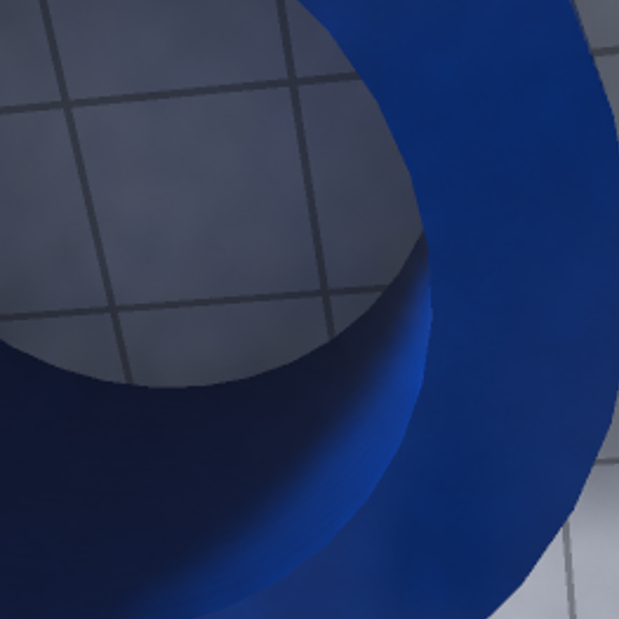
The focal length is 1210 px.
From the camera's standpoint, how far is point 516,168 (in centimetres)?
9.6

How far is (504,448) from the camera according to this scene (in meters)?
0.108

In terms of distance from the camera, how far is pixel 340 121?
0.146 meters

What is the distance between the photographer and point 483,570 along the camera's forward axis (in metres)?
0.115

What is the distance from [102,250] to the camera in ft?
0.521

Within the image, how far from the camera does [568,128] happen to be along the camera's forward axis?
0.094 m

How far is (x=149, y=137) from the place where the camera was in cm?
15.1

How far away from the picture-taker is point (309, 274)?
0.157 m

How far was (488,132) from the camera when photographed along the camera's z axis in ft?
0.312

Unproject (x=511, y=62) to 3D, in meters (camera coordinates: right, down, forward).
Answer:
(0.016, -0.019, 0.092)
